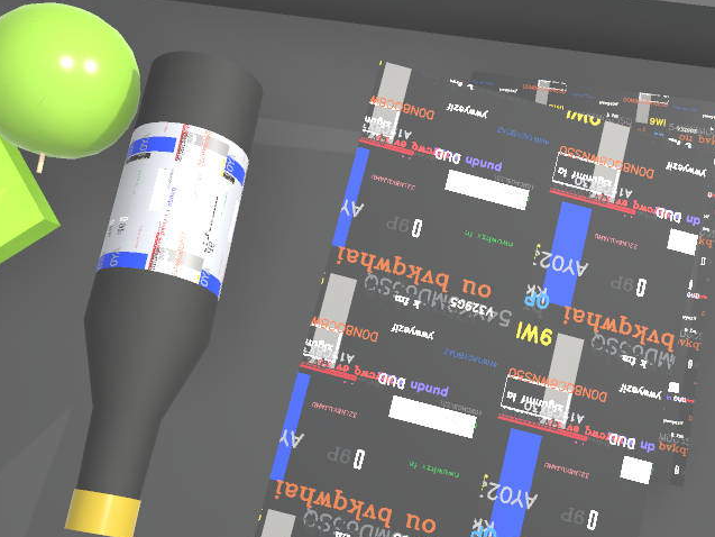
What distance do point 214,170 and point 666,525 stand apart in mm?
284

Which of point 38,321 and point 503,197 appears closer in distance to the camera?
point 503,197

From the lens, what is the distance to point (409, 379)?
0.410m

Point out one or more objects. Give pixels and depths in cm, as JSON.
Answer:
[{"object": "bottle", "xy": [161, 272], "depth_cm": 40.7}]

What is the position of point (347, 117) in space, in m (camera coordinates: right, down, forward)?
(-0.006, -0.083, 0.491)

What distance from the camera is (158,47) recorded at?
0.507 meters

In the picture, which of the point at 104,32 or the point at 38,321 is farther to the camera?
the point at 38,321

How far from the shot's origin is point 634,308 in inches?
16.56

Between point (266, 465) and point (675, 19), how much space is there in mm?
302

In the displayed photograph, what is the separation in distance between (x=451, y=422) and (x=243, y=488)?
0.129m

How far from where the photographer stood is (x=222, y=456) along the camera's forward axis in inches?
18.63

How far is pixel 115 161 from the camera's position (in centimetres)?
50.1

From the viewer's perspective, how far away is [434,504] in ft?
1.322

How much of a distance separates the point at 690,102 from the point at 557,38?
0.250ft

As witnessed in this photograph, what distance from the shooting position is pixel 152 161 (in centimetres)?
42.5

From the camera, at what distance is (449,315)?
1.362ft

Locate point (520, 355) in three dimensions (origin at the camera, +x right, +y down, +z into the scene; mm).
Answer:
(76, 40, 414)
